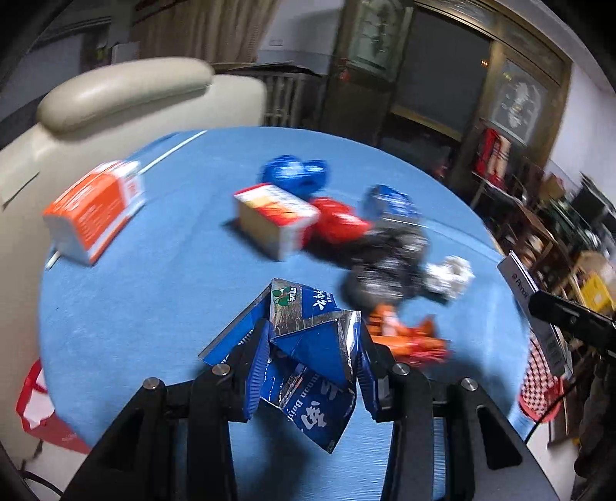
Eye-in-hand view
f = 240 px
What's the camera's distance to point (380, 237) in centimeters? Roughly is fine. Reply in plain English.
Maybe 23 cm.
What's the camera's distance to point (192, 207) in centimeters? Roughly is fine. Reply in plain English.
Maybe 29 cm.
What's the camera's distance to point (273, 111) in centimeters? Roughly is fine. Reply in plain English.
Maybe 182 cm.
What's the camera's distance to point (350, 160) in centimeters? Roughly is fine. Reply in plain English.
Maybe 53 cm.
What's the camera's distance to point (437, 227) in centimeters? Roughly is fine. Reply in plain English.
Maybe 36 cm.
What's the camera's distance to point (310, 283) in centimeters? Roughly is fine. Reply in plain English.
Maybe 23 cm.
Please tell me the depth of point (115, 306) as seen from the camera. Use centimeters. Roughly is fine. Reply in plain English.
It's about 16 cm away.
